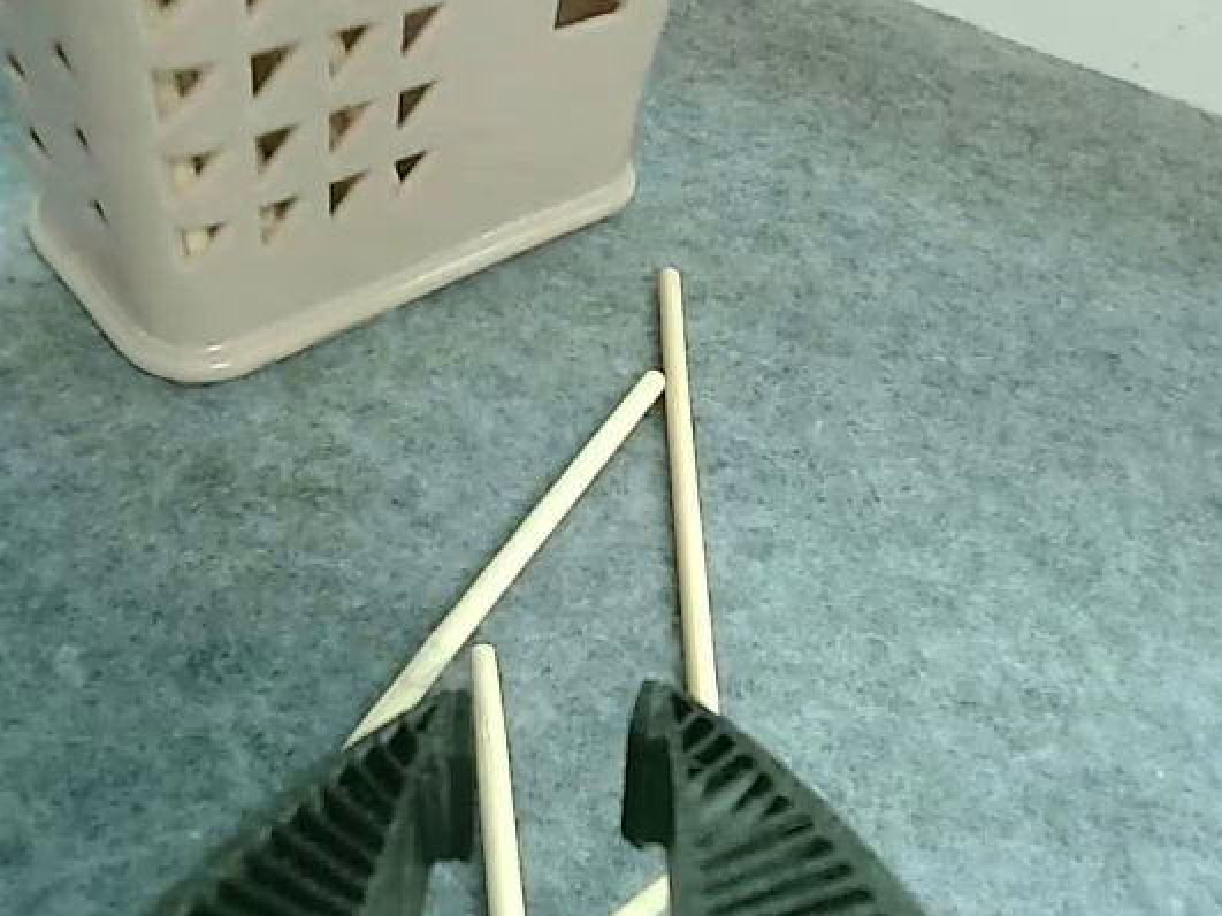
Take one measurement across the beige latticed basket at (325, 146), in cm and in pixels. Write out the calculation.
Actual size ≈ 15.2 cm
Edge pixels: (35, 172), (636, 172)
Size in pixels = 636 - 35 = 601 px
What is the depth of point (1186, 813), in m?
0.217
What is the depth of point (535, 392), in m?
0.252
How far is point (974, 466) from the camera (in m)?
0.267
